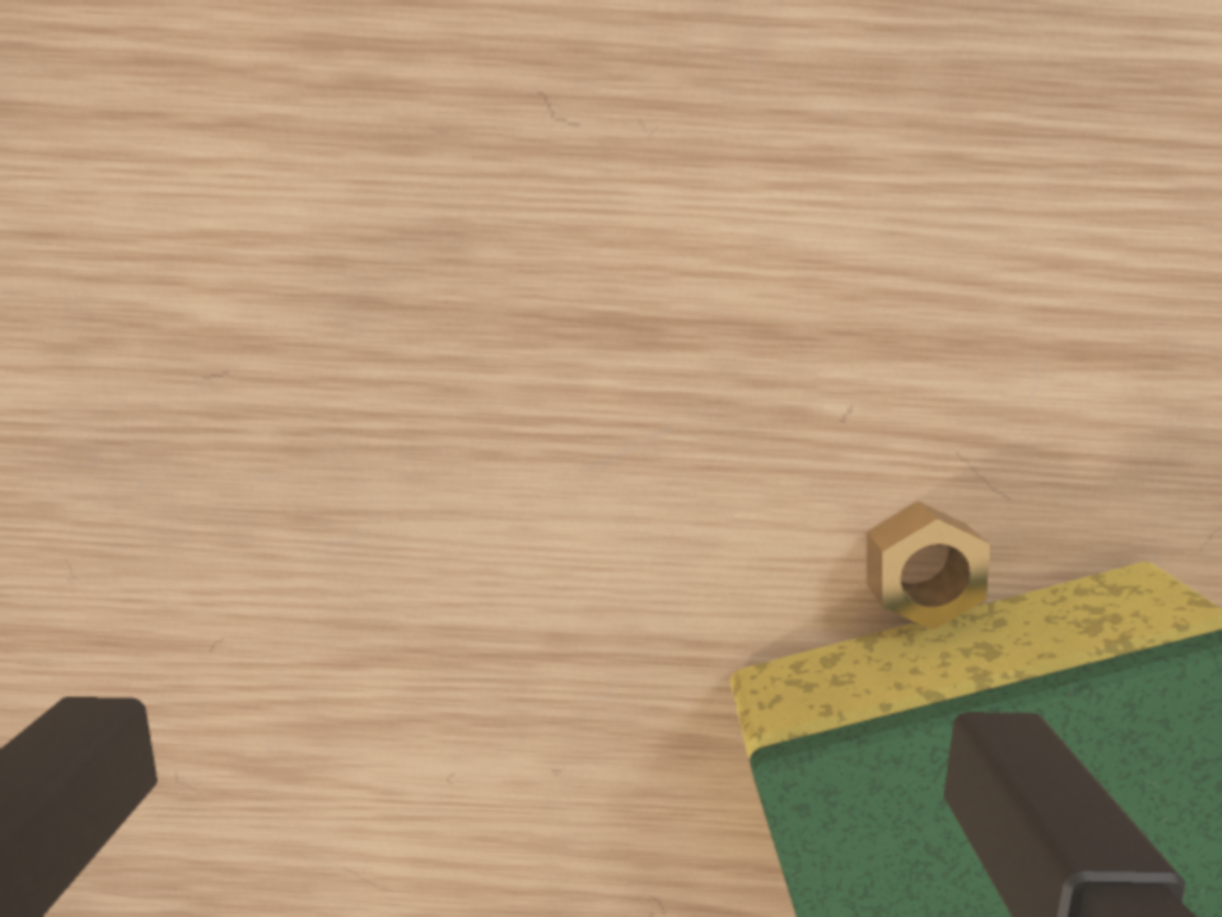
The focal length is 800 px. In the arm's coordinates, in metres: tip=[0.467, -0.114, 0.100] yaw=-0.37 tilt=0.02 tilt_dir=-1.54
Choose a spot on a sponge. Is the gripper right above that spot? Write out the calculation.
Sponge: pixel (902, 695)
Spot straight below the gripper: (575, 535)
Offset right in the image ≈ 0.058 m
Offset up in the image ≈ -0.019 m
Image right, in the arm's axes = (cos(yaw), sin(yaw)) = (cos(-0.37), sin(-0.37)) = (0.932, -0.362)
Image up, in the arm's axes = (-sin(yaw), cos(yaw)) = (0.362, 0.932)
Move = offset right × image right + offset up × image up = 0.058 × (0.932, -0.362) + (-0.019) × (0.362, 0.932) = (0.047, -0.039) m
Target = tip + move = (0.467, -0.114) + (0.047, -0.039) = (0.514, -0.153) m
Length of the move = √(0.047² + (-0.039)²) = 0.061 m
Lined up (within 0.02 m)? 0.061 ≥ 0.02, so no
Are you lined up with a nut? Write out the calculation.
Nut: pixel (946, 585)
Spot straight below the gripper: (575, 535)
Offset right in the image ≈ 0.071 m
Offset up in the image ≈ -0.007 m
Image right, in the arm's axes = (cos(yaw), sin(yaw)) = (cos(-0.37), sin(-0.37)) = (0.932, -0.362)
Image up, in the arm's axes = (-sin(yaw), cos(yaw)) = (0.362, 0.932)
Move = offset right × image right + offset up × image up = 0.071 × (0.932, -0.362) + (-0.007) × (0.362, 0.932) = (0.064, -0.032) m
Target = tip + move = (0.467, -0.114) + (0.064, -0.032) = (0.531, -0.146) m
Length of the move = √(0.064² + (-0.032)²) = 0.072 m
Lined up (within 0.02 m)? 0.072 ≥ 0.02, so no
